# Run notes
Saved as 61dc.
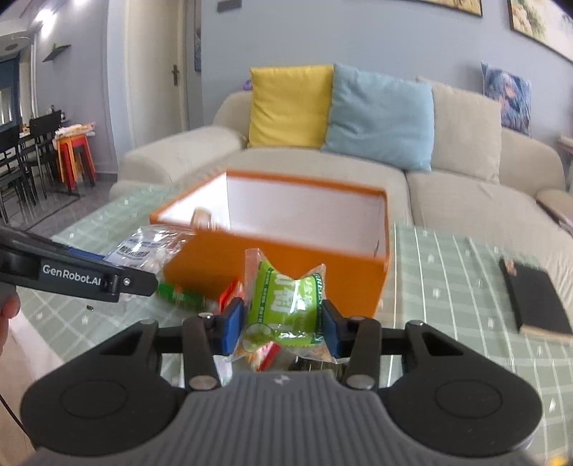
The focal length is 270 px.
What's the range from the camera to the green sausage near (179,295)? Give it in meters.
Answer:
0.330
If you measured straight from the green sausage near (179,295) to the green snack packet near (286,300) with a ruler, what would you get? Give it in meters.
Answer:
0.249
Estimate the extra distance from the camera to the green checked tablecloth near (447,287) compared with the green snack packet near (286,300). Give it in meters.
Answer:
0.239
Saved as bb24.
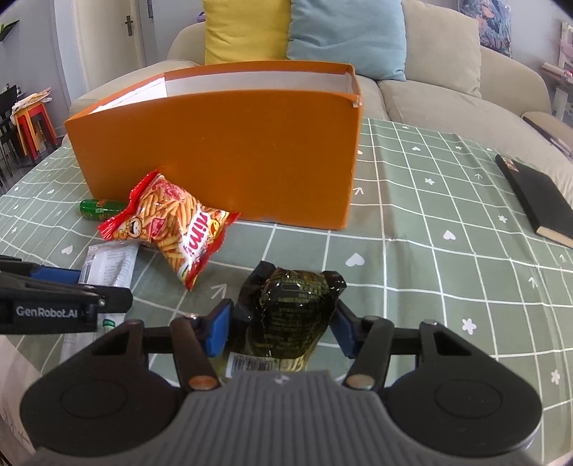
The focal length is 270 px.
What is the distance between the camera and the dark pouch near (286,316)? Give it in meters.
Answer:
0.119
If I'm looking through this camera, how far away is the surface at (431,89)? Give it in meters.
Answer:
0.638
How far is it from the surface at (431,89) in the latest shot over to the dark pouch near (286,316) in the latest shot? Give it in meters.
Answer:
0.857
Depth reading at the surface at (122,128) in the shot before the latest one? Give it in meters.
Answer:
1.884
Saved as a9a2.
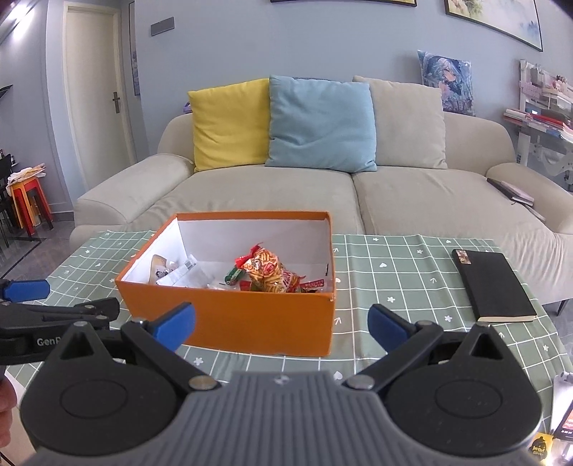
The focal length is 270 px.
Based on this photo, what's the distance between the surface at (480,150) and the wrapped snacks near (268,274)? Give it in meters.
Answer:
1.290
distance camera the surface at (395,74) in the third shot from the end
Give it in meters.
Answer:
1.060
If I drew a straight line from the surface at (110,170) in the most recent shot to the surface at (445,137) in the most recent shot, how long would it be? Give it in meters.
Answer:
2.798
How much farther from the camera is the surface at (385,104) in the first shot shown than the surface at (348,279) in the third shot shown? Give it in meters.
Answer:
0.404
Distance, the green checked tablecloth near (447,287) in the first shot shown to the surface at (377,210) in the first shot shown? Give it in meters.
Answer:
0.172
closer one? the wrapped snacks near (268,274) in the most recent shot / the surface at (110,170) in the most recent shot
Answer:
wrapped snacks near (268,274) in the most recent shot
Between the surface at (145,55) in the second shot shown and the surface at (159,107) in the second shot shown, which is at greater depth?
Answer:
surface at (145,55) in the second shot shown
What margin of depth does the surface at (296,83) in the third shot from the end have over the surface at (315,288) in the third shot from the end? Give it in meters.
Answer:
0.864
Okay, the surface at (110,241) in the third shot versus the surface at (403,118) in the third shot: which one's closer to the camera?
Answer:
surface at (110,241) in the third shot
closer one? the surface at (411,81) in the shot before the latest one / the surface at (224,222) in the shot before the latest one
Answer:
surface at (224,222) in the shot before the latest one
